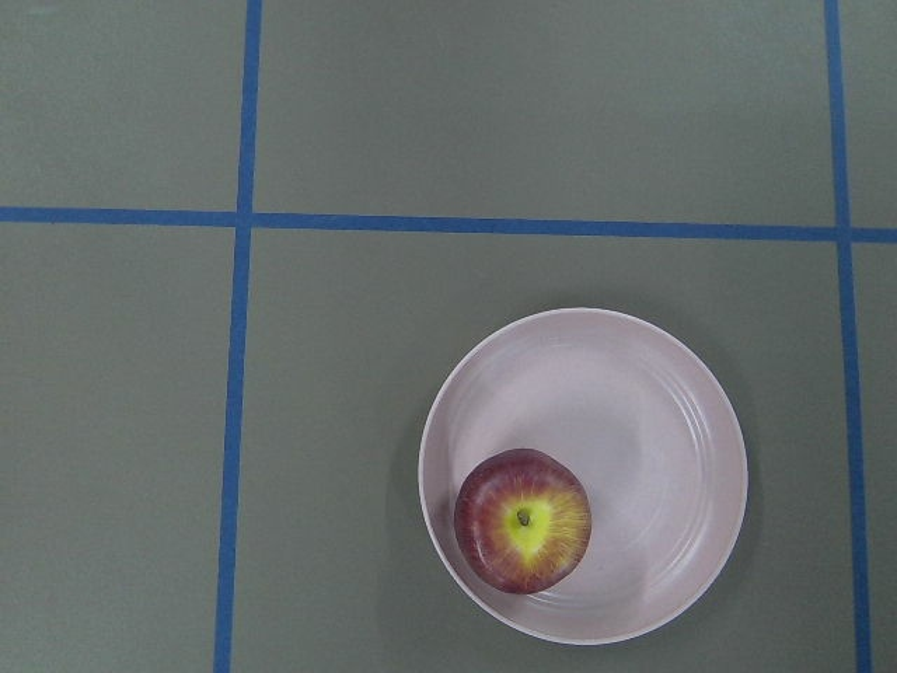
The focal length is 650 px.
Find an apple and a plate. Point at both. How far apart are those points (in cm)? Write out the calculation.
Apple: at (522, 522), depth ≈ 34.6 cm
Plate: at (615, 421), depth ≈ 41.8 cm
Offset across the image ≈ 8.2 cm
Depth offset = 41.8 - 34.6 = 7.2 cm
Straight-line distance = sqrt(offset across the image^2 + depth offset^2) = sqrt(8.2^2 + 7.2^2) = 10.9 cm
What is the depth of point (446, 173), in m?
0.436
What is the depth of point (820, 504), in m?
0.420
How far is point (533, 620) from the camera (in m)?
0.389
